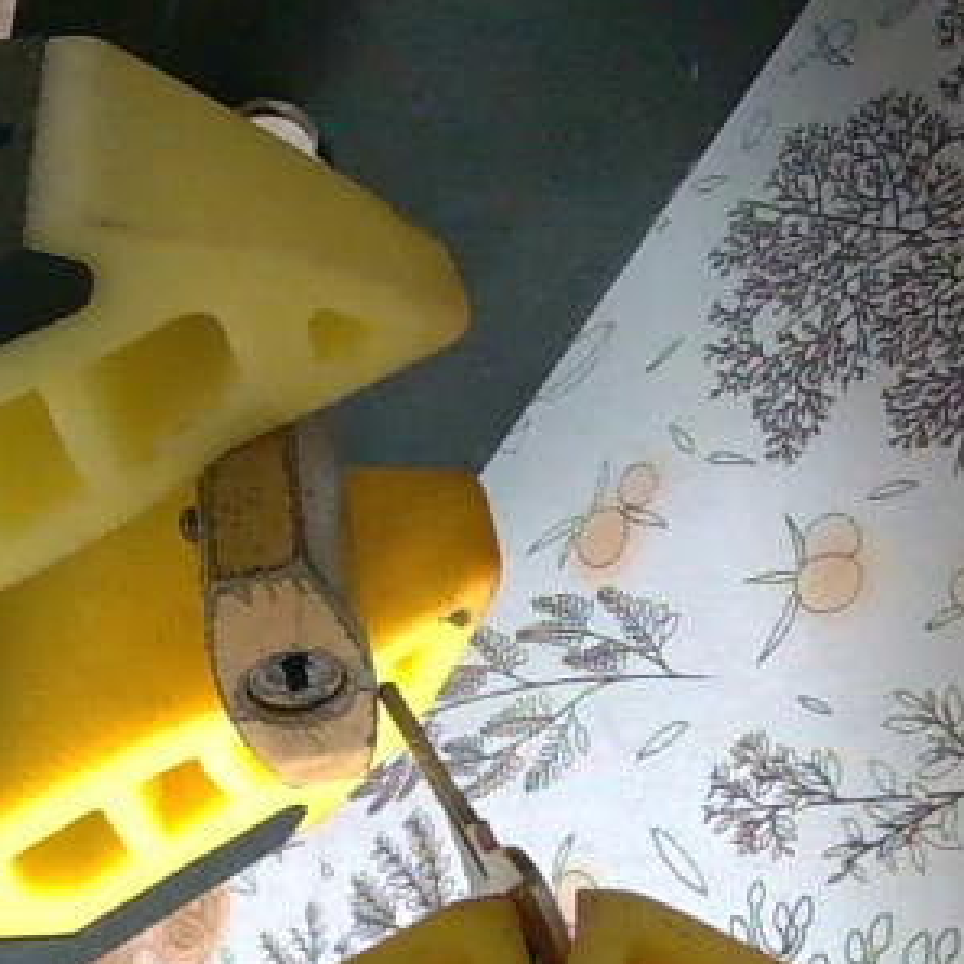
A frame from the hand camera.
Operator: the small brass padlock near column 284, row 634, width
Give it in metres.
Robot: about 0.011m
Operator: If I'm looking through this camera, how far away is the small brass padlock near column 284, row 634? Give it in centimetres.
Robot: about 9.9cm
